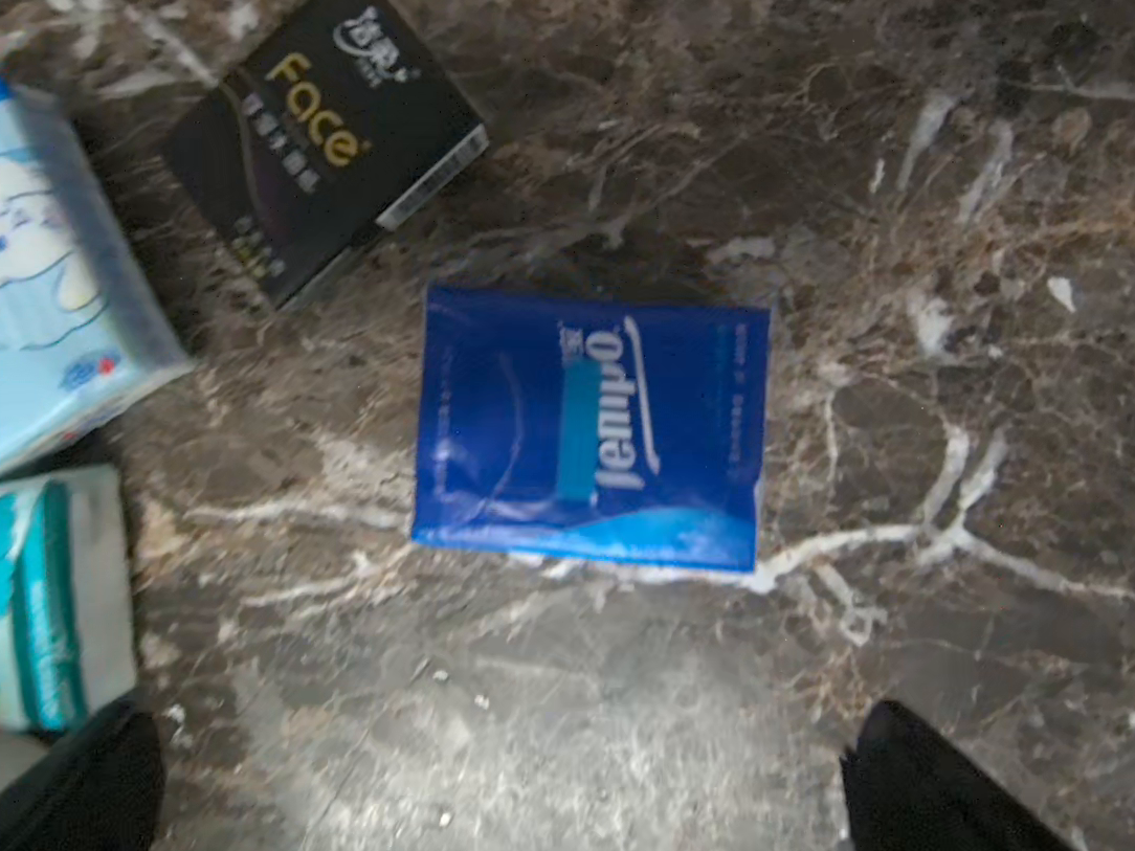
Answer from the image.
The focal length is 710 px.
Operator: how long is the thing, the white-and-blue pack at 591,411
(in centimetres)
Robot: 7.2
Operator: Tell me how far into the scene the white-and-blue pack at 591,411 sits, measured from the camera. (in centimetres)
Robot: 14.9
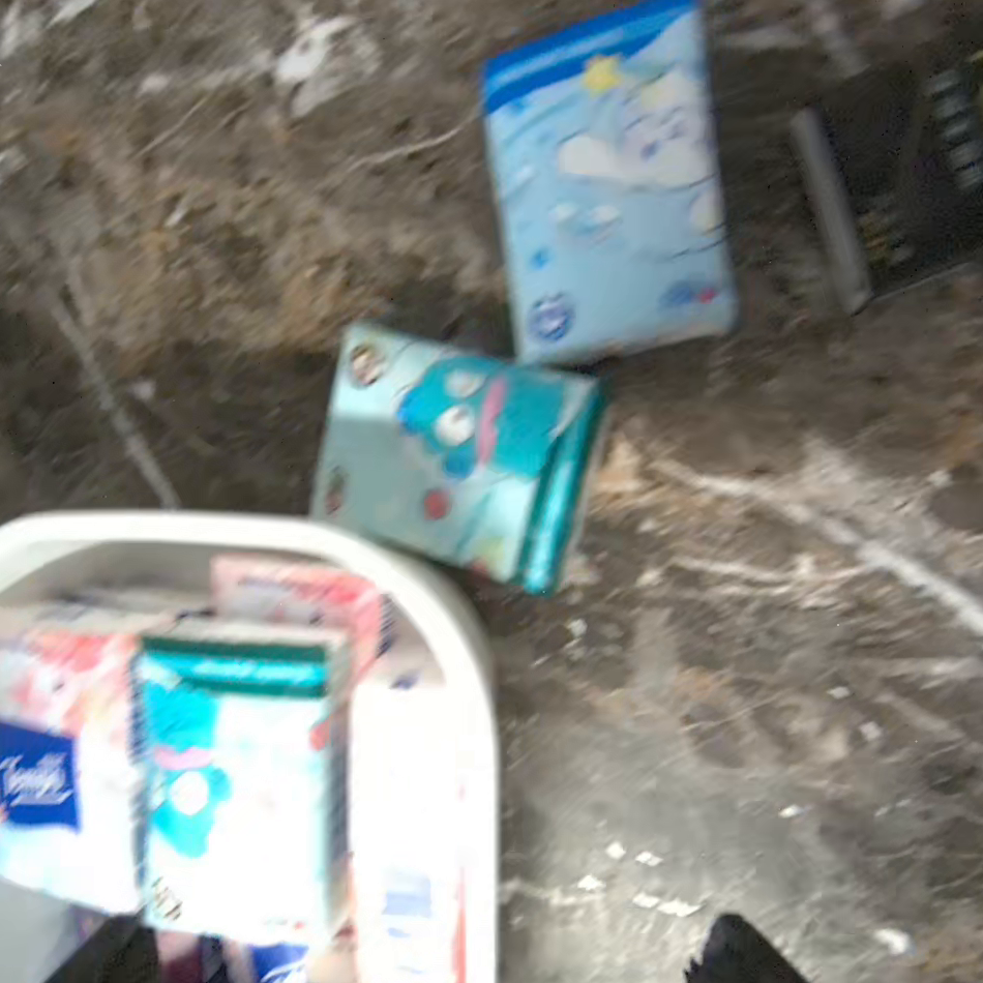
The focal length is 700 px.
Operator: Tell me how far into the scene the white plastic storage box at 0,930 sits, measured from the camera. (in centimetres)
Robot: 21.0
